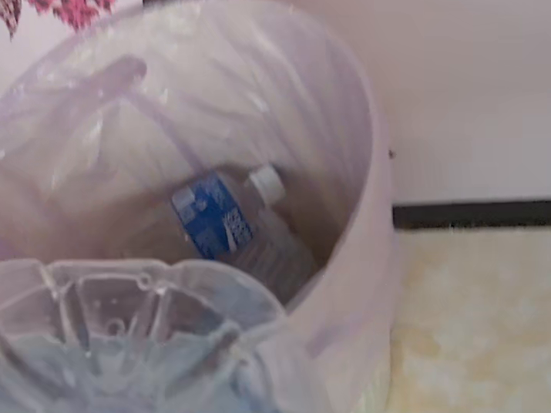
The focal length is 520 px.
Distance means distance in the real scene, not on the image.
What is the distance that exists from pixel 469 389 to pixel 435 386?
0.02 m

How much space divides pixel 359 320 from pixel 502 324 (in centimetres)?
28.5

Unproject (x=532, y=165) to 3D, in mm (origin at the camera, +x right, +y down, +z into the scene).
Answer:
(213, -39, 560)

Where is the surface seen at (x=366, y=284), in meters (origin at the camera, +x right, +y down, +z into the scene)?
(0.035, 0.031, 0.257)

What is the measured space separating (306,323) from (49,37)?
36.8 centimetres

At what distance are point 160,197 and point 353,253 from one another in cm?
27.3

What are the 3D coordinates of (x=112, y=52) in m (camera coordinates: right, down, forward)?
(-0.123, -0.111, 0.375)

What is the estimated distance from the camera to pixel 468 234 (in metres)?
0.56

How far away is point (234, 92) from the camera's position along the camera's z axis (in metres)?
0.41

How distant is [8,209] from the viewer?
34.3 centimetres

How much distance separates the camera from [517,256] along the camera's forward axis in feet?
1.77

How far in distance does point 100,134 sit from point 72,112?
3.3cm

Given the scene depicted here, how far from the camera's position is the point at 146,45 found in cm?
37.7

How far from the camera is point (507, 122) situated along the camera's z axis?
20.60 inches

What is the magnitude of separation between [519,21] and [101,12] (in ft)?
1.06

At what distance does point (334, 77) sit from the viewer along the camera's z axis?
1.047 ft

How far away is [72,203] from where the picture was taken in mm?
408

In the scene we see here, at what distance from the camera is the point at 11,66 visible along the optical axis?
482 mm
